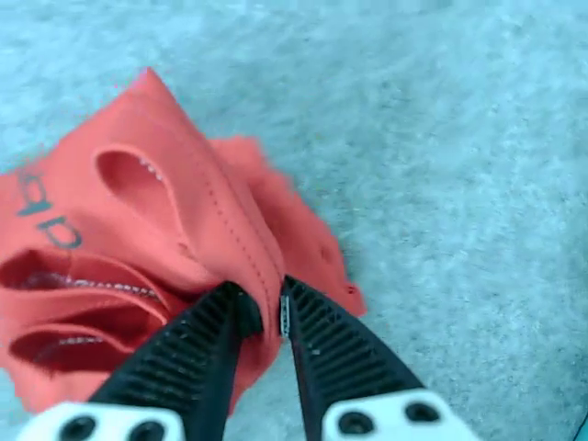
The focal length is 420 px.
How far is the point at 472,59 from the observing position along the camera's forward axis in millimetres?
251

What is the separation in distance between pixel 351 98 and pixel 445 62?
0.205ft

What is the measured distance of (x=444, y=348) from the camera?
24.7cm

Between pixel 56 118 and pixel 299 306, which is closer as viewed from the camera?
pixel 299 306

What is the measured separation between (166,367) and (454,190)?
20.9cm

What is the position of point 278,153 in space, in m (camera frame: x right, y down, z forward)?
(-0.003, -0.034, 0.230)

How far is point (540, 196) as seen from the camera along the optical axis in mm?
258

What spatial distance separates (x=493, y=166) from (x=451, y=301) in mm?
85

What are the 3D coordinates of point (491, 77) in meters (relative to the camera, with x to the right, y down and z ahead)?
(0.126, -0.083, 0.255)

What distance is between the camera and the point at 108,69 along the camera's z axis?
21.6 cm

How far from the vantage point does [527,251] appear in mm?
256

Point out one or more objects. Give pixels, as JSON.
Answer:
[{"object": "red shirt", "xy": [139, 231]}]

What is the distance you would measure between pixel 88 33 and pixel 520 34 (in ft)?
0.825

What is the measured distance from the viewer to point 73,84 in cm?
21.4

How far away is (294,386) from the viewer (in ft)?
0.770

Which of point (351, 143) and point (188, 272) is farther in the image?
point (351, 143)

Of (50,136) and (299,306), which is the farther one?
(50,136)

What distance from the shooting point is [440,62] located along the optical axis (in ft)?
0.813
